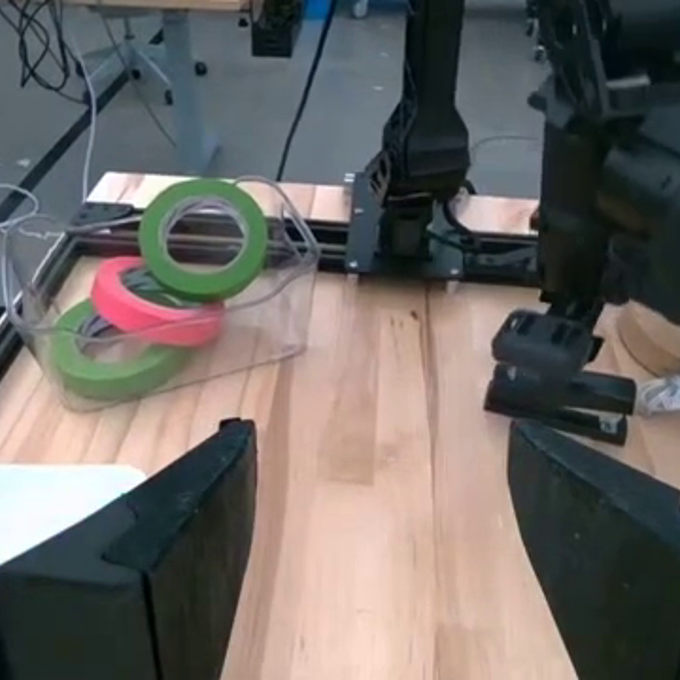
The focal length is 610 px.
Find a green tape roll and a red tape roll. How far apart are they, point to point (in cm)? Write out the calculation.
Green tape roll: at (203, 284), depth: about 55.7 cm
Red tape roll: at (172, 322), depth: about 52.1 cm
Gap across the image: about 4.0 cm
Depth gap = 55.7 - 52.1 = 3.6 cm
Straight-line distance = sqrt(gap across the image^2 + depth gap^2) = sqrt(4.0^2 + 3.6^2) = 5.4 cm
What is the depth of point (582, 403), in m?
0.503
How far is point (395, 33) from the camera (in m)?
3.832
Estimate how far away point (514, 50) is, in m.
3.766
